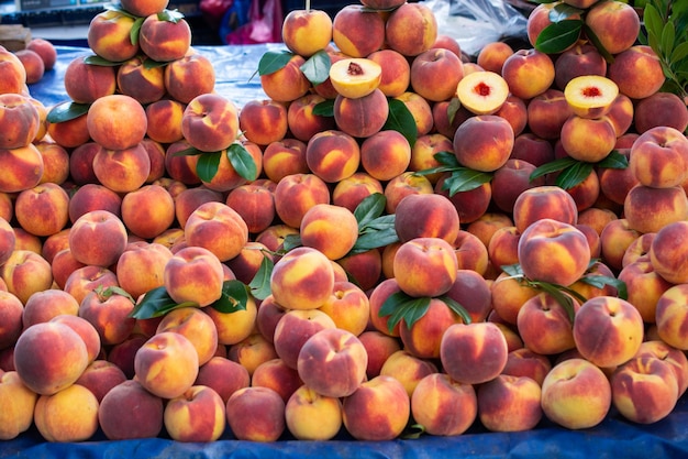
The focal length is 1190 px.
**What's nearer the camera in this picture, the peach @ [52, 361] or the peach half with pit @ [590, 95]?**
The peach.

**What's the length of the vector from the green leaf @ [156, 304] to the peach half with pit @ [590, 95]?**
0.62 m.

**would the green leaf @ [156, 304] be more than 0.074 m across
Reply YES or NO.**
NO.

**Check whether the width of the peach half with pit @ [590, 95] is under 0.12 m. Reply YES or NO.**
YES.

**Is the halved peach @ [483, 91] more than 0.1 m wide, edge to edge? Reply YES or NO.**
NO.

